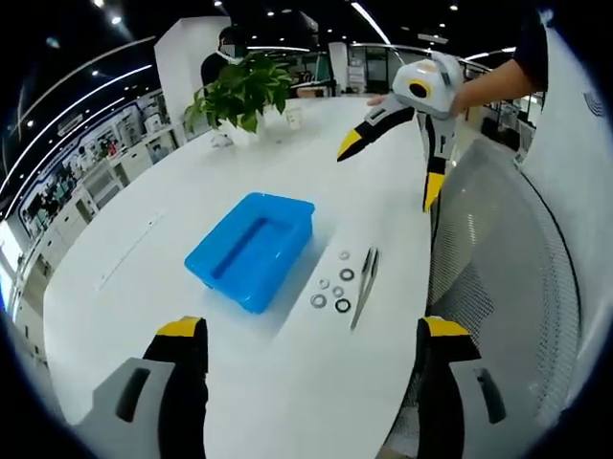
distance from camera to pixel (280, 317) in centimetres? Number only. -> 22.3
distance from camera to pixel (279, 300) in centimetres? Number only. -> 24.0
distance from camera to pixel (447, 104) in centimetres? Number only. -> 15.2
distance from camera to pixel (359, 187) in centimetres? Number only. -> 40.0
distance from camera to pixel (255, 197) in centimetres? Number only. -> 32.8
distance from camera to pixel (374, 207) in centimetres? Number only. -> 35.1
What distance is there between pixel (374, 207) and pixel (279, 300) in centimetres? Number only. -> 23.2
